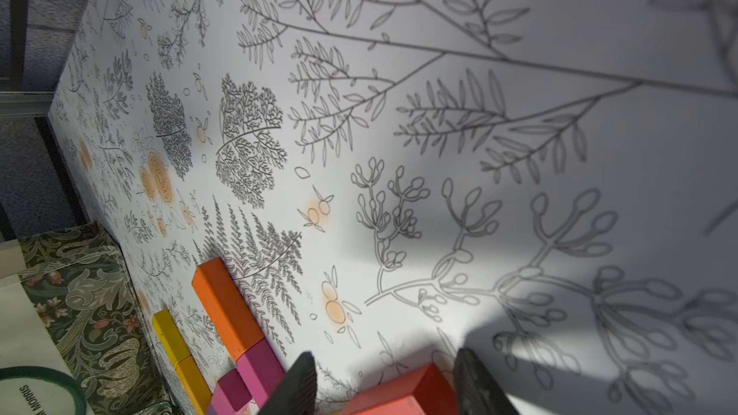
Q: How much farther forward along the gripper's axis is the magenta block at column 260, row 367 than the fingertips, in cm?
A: 5.2 centimetres
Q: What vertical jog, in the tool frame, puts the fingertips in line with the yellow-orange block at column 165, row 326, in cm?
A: 17.7 centimetres down
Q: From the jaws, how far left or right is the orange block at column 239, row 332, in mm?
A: 91 millimetres left
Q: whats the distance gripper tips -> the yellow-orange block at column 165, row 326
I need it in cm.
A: 35.0 centimetres
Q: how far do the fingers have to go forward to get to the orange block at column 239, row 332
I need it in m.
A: 0.065 metres
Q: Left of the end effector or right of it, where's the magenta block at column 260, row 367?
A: left
